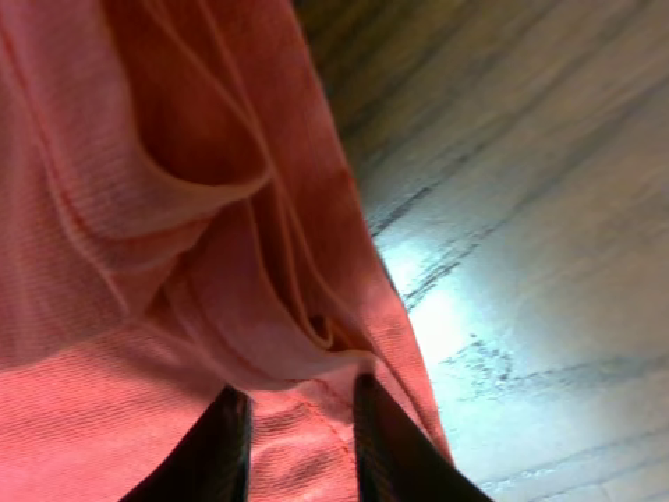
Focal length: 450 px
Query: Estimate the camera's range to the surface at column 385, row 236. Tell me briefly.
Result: 8.3 centimeters from the camera.
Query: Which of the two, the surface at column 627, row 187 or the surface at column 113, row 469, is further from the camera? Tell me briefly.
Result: That would be the surface at column 113, row 469.
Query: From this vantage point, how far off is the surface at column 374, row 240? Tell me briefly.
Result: Maybe 8.3 centimeters.
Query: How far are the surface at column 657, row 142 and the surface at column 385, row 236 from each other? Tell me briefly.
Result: My estimate is 4.8 centimeters.
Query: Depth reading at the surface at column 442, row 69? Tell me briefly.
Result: Looks like 7.1 centimeters.
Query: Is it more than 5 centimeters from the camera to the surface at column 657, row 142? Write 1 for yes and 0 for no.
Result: 1
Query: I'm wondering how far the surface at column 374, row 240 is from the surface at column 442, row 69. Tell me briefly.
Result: Roughly 3.1 centimeters.
